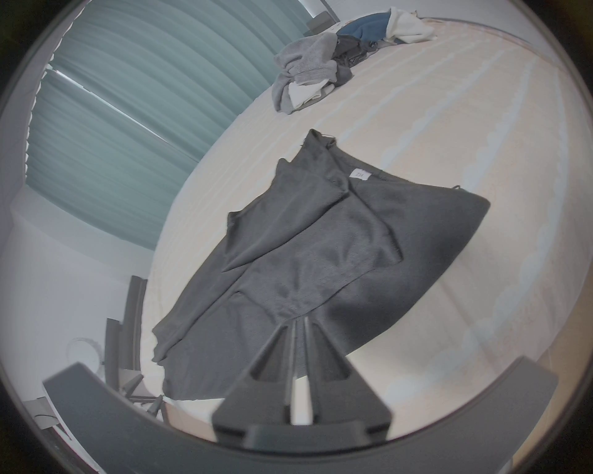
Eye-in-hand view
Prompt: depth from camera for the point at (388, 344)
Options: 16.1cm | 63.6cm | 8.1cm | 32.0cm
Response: 8.1cm

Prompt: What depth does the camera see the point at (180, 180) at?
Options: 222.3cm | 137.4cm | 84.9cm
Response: 137.4cm

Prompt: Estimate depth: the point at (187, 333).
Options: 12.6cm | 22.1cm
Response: 22.1cm

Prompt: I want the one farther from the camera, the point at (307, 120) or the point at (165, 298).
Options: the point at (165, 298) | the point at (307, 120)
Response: the point at (165, 298)

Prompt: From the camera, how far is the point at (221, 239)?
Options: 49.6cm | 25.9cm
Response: 25.9cm

